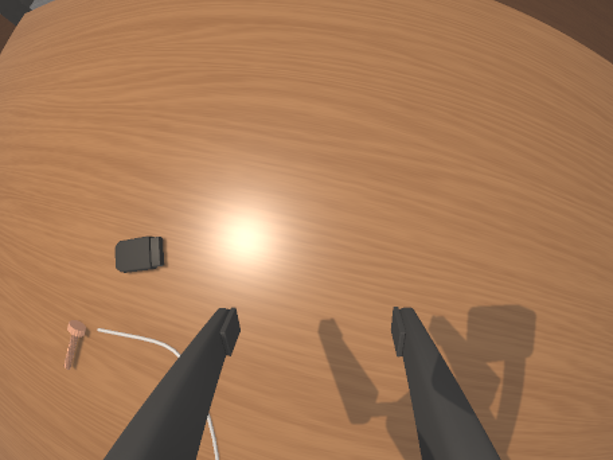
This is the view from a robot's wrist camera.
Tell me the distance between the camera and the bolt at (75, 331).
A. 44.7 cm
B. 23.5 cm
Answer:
B
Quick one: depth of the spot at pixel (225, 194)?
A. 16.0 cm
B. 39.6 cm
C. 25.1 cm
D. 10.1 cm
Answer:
C
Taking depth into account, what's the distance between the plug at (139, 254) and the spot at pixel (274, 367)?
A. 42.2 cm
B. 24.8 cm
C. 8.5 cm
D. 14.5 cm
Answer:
D
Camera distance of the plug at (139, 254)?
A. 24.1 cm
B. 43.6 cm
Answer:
A
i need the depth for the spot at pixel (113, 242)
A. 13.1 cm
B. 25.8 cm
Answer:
B
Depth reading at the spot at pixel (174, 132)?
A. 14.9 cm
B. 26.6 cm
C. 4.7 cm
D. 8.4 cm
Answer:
B
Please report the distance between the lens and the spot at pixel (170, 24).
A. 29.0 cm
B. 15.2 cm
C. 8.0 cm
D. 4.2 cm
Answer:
A
